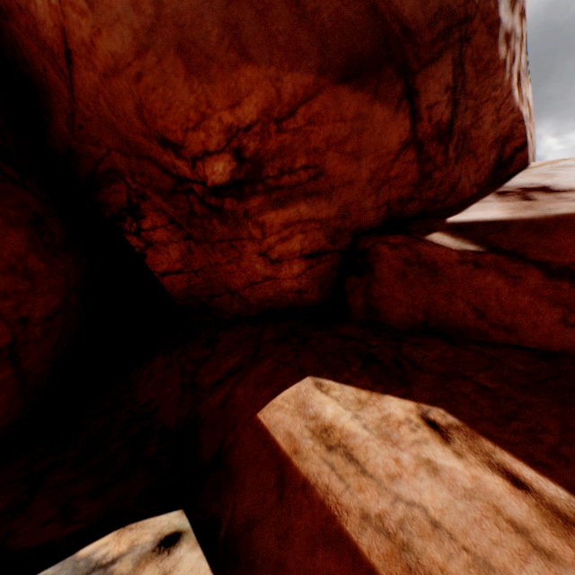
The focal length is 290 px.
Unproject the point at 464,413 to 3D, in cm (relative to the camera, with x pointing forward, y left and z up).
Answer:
(357, -219, -157)

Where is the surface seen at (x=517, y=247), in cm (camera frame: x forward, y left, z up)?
(473, -379, 66)

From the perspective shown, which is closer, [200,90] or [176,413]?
[200,90]

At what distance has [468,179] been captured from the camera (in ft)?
20.7

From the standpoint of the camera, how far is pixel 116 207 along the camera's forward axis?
6023 millimetres

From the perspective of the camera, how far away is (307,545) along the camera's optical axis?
2.94 m

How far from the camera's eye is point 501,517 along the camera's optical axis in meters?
2.68

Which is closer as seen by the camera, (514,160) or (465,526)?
(465,526)

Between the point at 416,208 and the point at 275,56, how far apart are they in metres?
3.96

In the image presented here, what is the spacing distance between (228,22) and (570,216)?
593 cm

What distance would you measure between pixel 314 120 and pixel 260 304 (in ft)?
12.9

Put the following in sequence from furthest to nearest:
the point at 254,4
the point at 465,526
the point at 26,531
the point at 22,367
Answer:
the point at 22,367 → the point at 254,4 → the point at 26,531 → the point at 465,526

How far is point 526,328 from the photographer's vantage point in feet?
14.1

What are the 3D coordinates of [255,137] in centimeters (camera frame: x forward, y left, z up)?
(455, 50, 237)

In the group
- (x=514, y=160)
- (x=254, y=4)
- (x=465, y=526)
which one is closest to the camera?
(x=465, y=526)

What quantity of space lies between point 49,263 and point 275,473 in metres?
4.97

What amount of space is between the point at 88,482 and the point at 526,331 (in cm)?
651

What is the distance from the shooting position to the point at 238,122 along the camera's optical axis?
4441mm

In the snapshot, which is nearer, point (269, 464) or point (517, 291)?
point (269, 464)

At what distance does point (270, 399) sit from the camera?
4148mm

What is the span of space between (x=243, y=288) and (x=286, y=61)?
4266 millimetres

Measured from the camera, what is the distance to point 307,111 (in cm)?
448

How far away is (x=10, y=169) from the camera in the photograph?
4.48m
